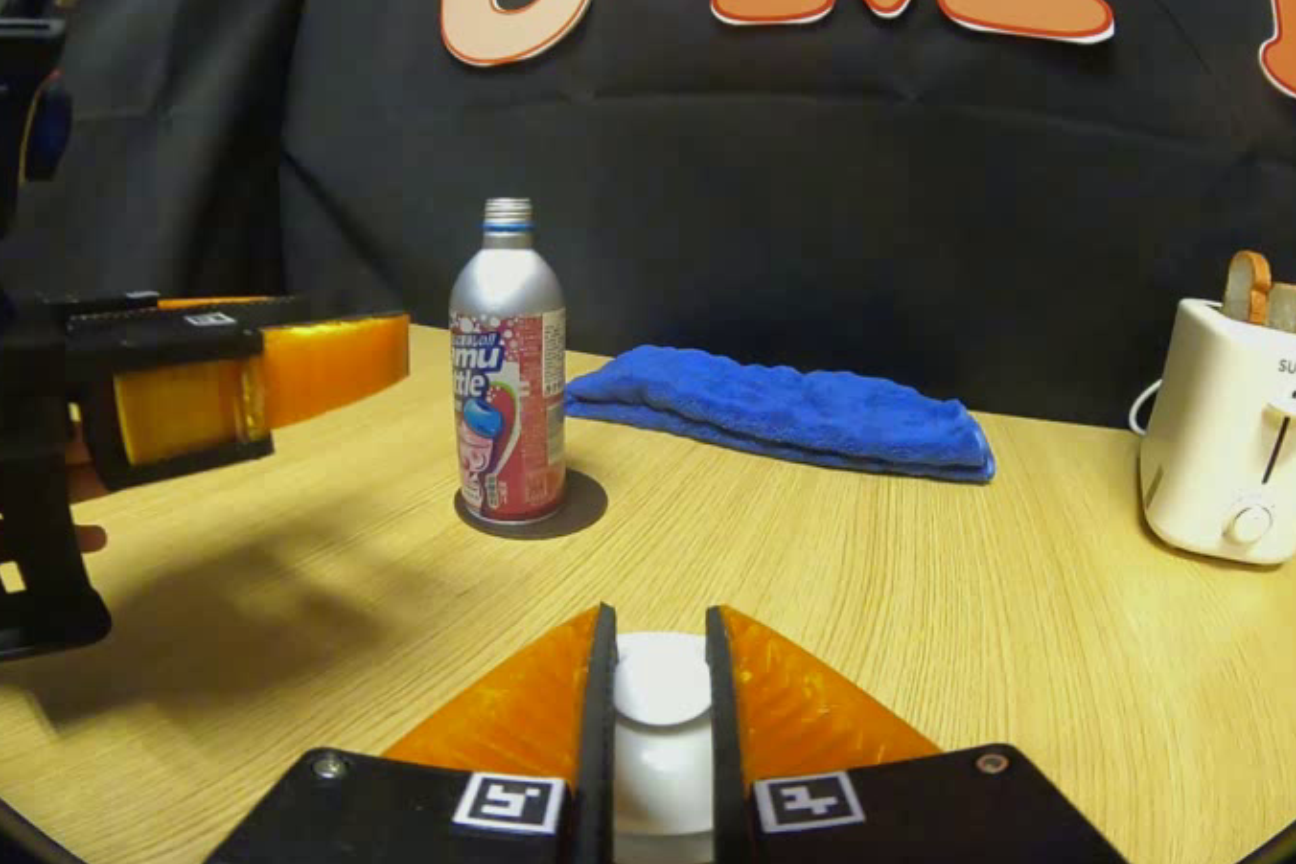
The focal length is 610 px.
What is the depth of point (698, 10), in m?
0.515
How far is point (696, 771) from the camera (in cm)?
8.9
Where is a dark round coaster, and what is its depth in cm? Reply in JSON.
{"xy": [583, 495], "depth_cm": 38.4}
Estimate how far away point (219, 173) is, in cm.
75.5
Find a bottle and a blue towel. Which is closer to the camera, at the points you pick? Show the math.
Bottle: pixel (507, 294), depth ≈ 29.7 cm
Blue towel: pixel (823, 418), depth ≈ 45.5 cm
Depths: 29.7 < 45.5
Closer: bottle
